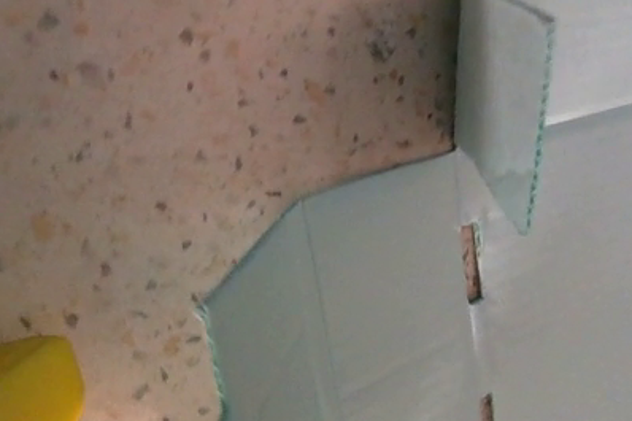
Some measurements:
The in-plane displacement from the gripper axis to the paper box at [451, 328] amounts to 1.9 cm right and 3.3 cm down.
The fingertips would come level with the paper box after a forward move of 4.5 cm.
